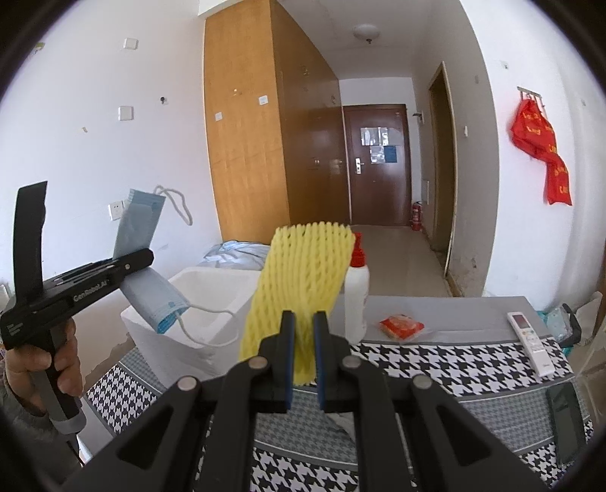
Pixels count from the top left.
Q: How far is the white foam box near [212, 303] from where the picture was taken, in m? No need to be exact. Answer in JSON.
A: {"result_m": 0.38}
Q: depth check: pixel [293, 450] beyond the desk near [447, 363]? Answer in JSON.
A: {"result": false}
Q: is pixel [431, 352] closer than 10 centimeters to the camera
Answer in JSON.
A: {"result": false}
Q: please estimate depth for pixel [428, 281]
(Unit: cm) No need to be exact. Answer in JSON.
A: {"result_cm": 194}
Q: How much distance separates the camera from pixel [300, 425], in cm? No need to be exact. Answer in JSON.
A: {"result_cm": 26}
